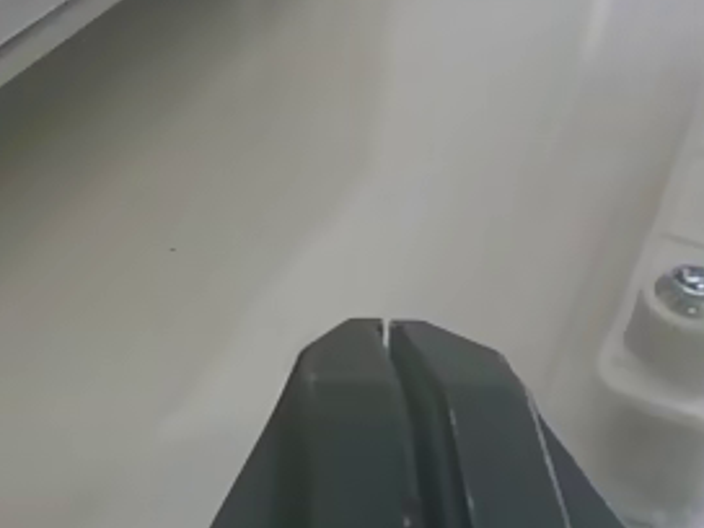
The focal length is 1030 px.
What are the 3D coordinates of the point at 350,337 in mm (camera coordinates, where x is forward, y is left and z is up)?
(86, 0, -6)

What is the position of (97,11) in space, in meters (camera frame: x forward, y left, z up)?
(0.189, 0.047, 0.047)

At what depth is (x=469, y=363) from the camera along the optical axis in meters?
0.079

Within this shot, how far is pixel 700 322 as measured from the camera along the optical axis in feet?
0.499

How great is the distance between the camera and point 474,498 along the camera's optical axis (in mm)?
65

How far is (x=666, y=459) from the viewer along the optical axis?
14.2cm

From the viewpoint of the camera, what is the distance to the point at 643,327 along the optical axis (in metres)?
0.153

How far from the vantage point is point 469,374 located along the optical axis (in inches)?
3.04

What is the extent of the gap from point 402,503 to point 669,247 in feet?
0.381

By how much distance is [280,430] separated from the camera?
7.5 centimetres

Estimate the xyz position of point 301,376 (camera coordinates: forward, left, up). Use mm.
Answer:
(79, 4, -9)

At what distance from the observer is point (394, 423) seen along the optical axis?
7.3 centimetres

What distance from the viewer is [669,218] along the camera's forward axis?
0.179 metres
